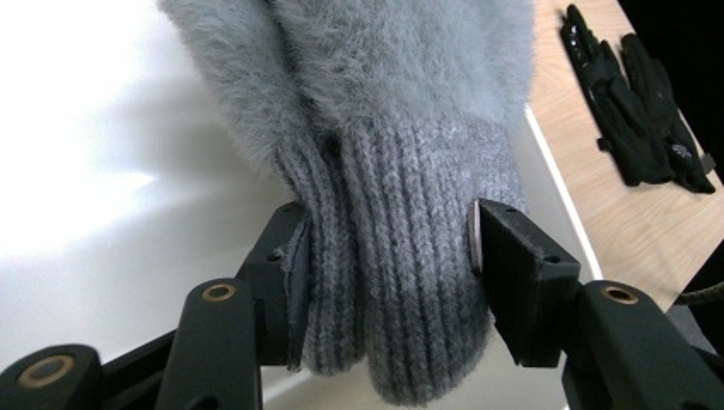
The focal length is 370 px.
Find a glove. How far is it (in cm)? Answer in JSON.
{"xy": [648, 76], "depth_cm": 45.4}
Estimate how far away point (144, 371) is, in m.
0.06
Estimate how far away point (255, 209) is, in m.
0.18
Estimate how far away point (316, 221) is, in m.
0.09
